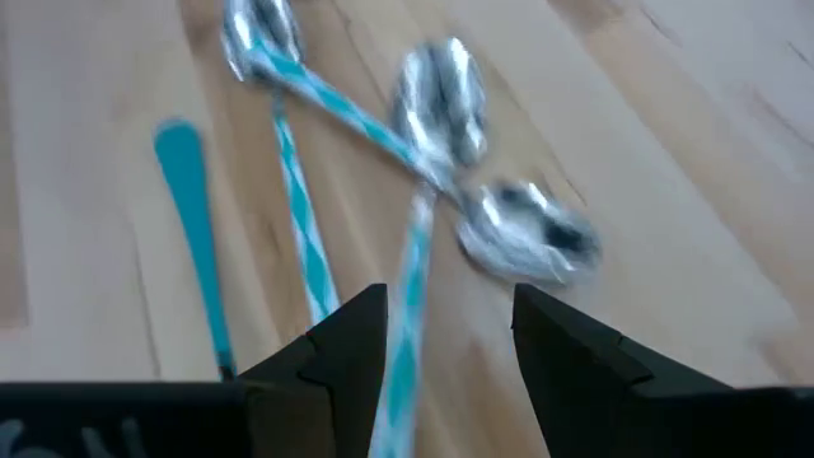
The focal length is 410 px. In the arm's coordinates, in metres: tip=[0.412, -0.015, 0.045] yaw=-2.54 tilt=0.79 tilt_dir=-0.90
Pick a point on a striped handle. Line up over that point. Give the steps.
Striped handle: at (410, 319)
Where the gripper would land: (452, 330)
Gap right in the picture: about -0.016 m
Gap up in the picture: about 0.004 m
Picture right, in the arm's axes = (cos(yaw), sin(yaw)) = (cos(-2.54), sin(-2.54)) = (-0.824, -0.566)
Picture up, in the arm's axes = (-sin(yaw), cos(yaw)) = (0.566, -0.824)
Move = gap right * picture right + gap up * picture up = -0.016 * (-0.824, -0.566) + 0.004 * (0.566, -0.824) = (0.015, 0.006) m
New position = tip + move = (0.412, -0.015) + (0.015, 0.006) = (0.427, -0.009) m
Length of the move = sqrt(0.015^2 + 0.006^2) = 0.016 m
Lined up already (within 0.02 m)? 0.016 < 0.02, so yes
